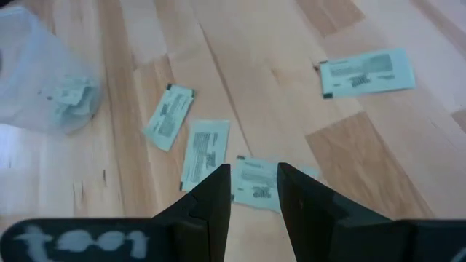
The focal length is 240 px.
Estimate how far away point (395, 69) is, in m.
0.17
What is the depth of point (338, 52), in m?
0.19
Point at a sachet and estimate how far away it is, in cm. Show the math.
Pixel: (256, 181)
Opposite edges: (253, 206), (262, 159)
Apparent size = sqrt((262 - 253)^2 + (206 - 159)^2) = 48 px
Physical size ≈ 3.6 cm
Distance from the camera = focal length * physical size / apparent size = 240 * 3.6 / 48 = 18.0 cm
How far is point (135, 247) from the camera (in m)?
0.04
